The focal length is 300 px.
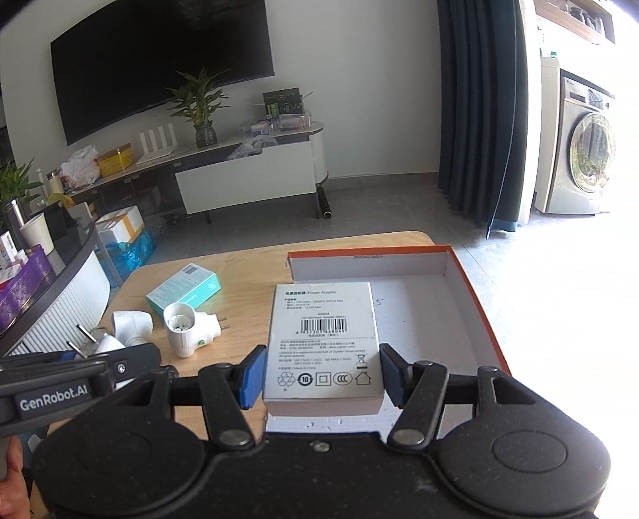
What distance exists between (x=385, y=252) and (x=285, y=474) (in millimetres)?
364

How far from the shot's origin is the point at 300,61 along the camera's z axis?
47.75 inches

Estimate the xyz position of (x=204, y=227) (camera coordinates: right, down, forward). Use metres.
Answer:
(-0.630, -0.282, 1.492)

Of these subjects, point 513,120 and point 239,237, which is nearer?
point 513,120

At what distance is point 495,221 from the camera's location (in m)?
1.12

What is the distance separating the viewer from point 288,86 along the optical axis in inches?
51.01

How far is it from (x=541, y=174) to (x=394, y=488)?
69.22 inches

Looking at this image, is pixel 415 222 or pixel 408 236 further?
pixel 415 222

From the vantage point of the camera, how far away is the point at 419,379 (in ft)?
0.27

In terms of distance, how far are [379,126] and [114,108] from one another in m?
1.52

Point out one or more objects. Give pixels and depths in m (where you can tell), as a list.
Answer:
- washing machine [579,160]
- dark television [160,68]: 1.053 m

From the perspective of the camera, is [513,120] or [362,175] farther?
[362,175]

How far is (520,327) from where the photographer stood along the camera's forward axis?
0.76 meters

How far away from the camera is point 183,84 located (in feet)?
3.69

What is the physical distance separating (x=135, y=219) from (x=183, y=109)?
58.0 centimetres

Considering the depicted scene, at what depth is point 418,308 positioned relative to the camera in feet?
1.17

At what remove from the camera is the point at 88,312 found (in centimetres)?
58.2

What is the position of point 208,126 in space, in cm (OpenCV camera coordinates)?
(-54.4, -73.9, 121.9)
